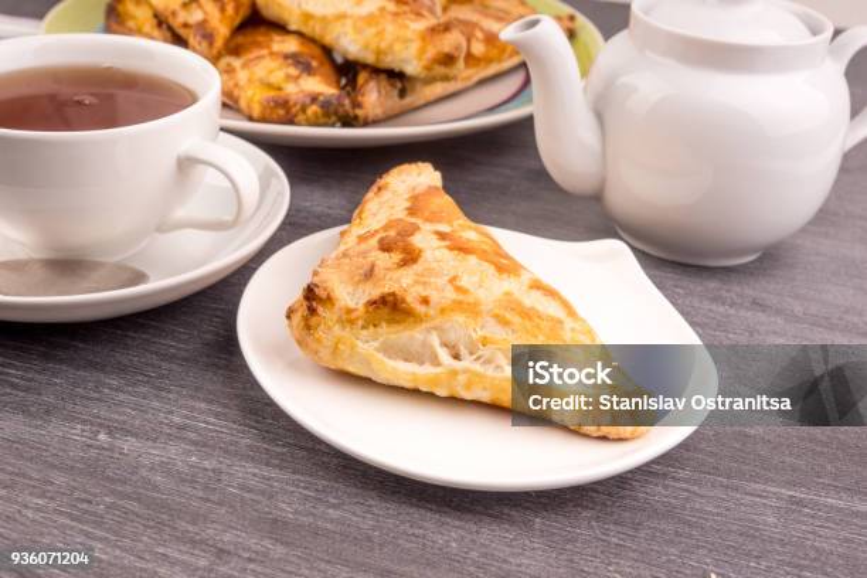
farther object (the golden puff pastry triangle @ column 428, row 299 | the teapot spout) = The teapot spout
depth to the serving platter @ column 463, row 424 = 515 millimetres
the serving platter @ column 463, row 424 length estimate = 155 millimetres
